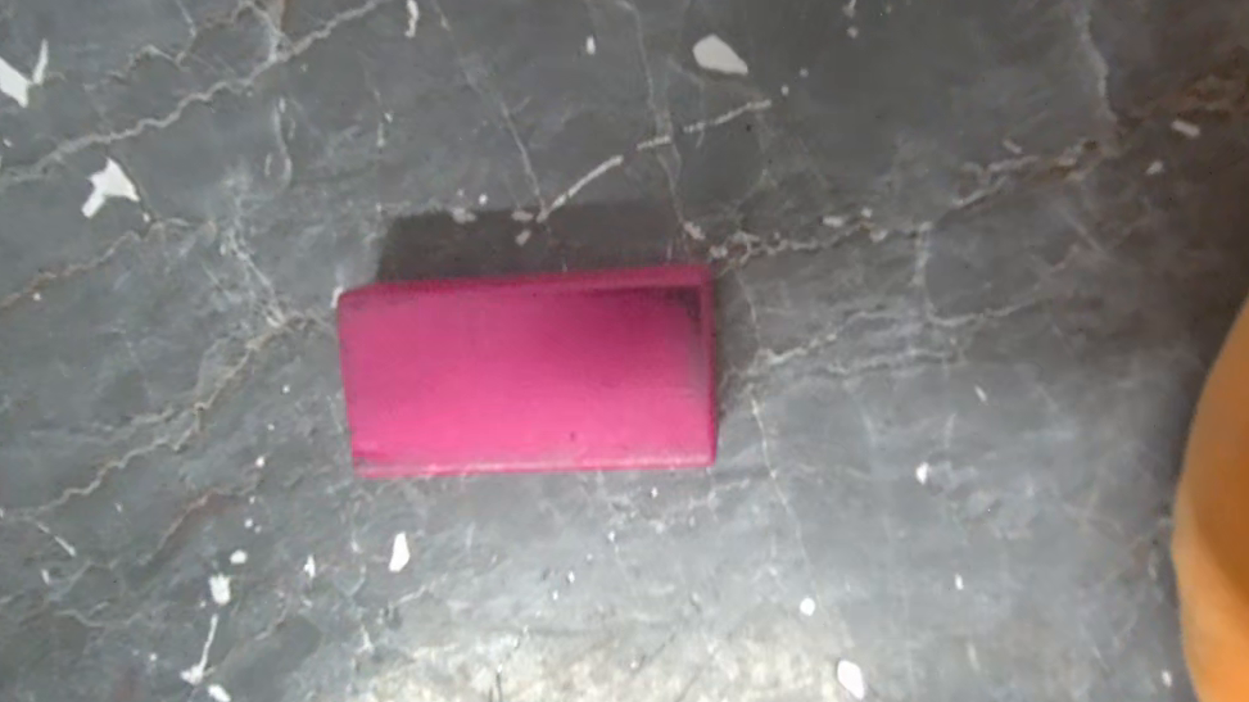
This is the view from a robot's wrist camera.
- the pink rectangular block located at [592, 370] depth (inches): 5.4
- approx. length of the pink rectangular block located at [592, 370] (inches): 2.4
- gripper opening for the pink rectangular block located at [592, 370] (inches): 1.2
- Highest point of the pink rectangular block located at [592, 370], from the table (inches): 0.6
